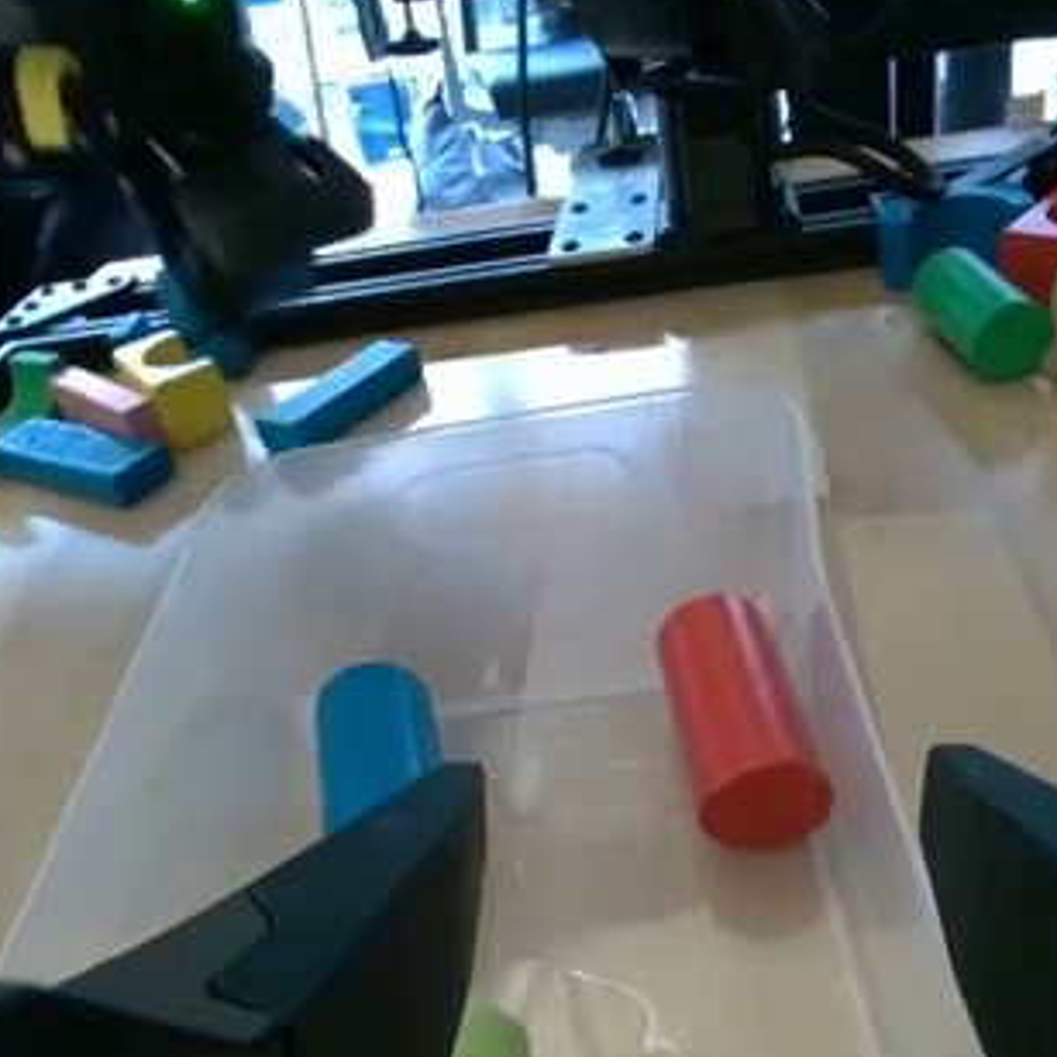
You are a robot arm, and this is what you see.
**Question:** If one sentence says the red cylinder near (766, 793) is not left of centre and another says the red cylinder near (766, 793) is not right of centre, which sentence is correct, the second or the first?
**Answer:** the first

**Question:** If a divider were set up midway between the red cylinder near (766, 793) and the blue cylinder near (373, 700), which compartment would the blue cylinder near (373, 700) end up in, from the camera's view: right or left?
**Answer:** left

